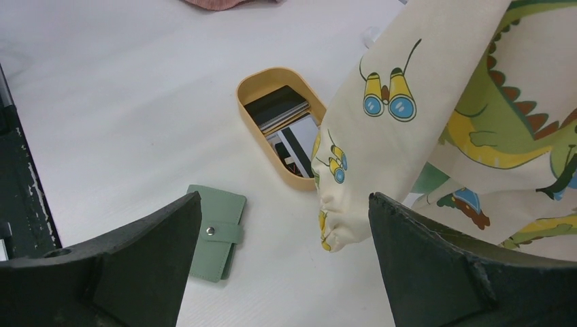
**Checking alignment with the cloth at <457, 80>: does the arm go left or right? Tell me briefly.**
Measured against the claw, the cloth at <457, 80> lies right.

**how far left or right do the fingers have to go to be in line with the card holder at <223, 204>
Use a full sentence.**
Compared with the fingertips, the card holder at <223, 204> sits off to the side by 7.5 cm to the left.

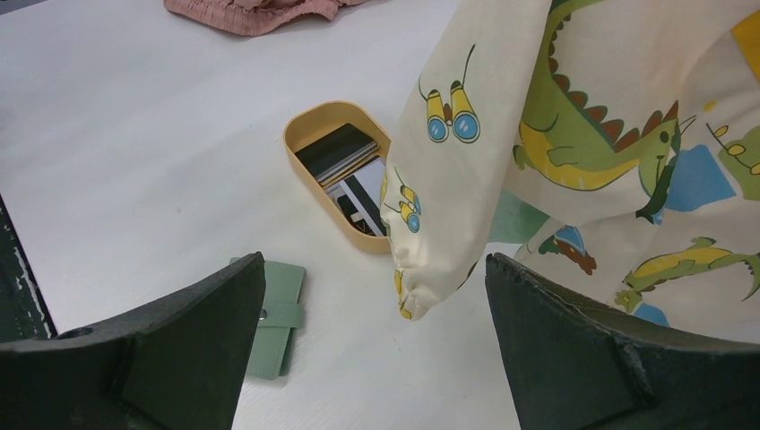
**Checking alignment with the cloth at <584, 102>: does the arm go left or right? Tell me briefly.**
Measured against the claw, the cloth at <584, 102> lies right.

